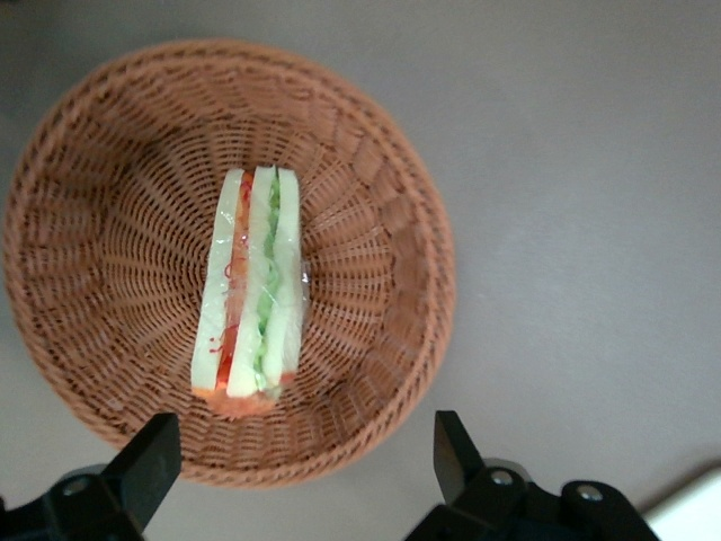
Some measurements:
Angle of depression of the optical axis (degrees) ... 78
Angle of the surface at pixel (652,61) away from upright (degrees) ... 90
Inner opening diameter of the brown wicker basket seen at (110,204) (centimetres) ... 27.3
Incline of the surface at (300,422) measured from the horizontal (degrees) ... 61
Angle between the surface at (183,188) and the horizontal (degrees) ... 6
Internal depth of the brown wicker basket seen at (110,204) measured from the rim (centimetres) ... 4.2
